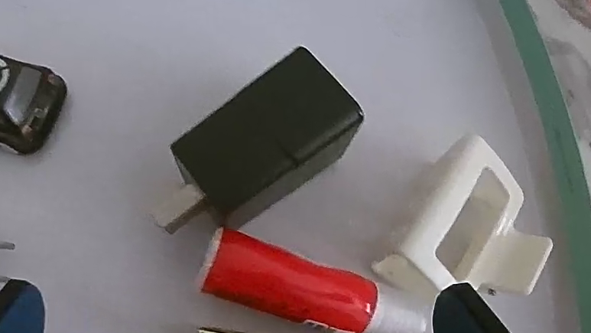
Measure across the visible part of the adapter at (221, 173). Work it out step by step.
Actual span ≈ 6.6 cm
Edge pixels: (157, 221), (341, 85)
Span in pixels = sqrt((341 - 157)^2 + (221 - 85)^2) = 229 px
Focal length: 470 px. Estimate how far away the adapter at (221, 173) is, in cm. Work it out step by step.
Depth = focal length * actual span / span in pixels = 470 * 6.6 / 229 = 13.5 cm
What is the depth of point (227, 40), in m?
0.187
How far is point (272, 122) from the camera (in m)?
0.131
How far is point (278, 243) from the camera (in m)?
0.157
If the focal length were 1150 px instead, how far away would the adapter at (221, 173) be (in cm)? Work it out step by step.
Depth = focal length * actual span / span in pixels = 1150 * 6.6 / 229 = 33.1 cm
